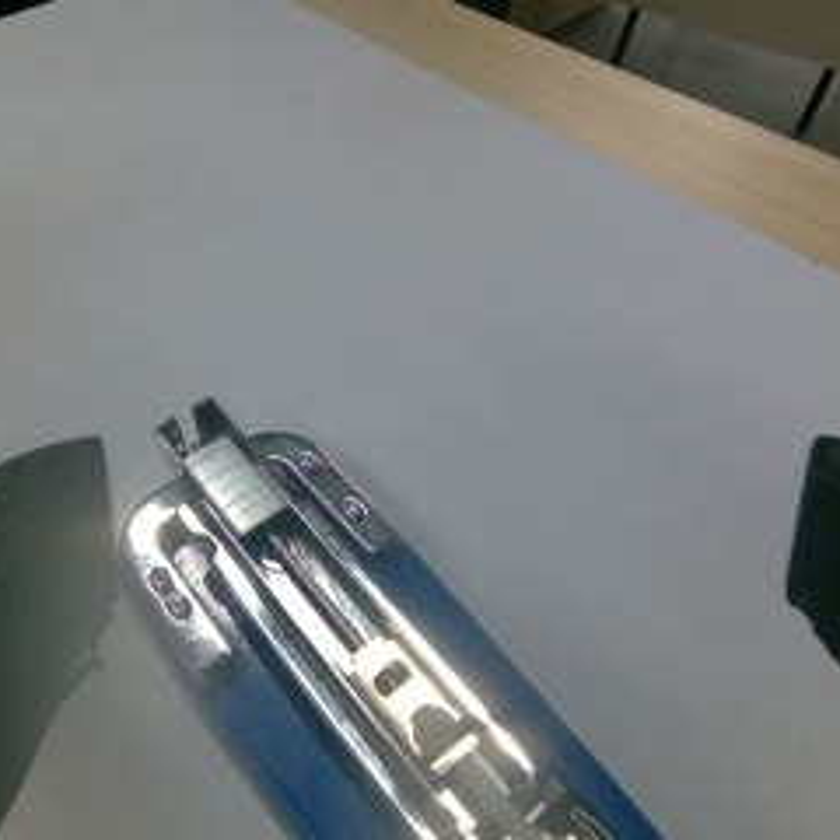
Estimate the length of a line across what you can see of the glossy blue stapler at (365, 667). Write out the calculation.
Actual size ≈ 5.3 cm
Edge pixels: (250, 768), (451, 593)
Apparent size = √((451 - 250)² + (768 - 593)²) = 267 px
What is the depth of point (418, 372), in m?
0.225
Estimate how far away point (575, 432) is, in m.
0.208
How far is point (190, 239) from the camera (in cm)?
27.1
